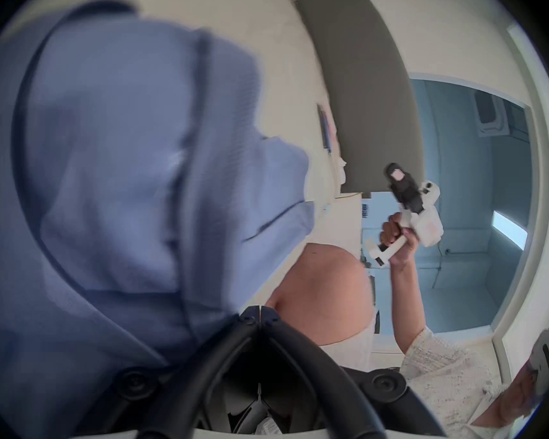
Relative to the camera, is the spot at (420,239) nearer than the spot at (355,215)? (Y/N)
Y

